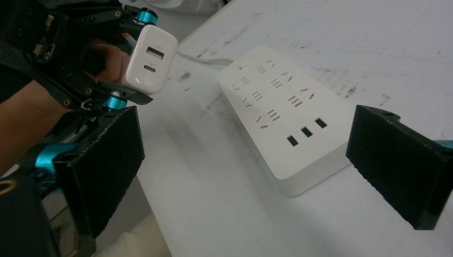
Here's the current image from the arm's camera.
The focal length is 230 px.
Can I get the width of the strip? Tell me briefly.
I'd estimate 85 mm.
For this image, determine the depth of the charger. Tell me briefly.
Roughly 168 mm.
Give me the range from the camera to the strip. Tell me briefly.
It's about 226 mm away.
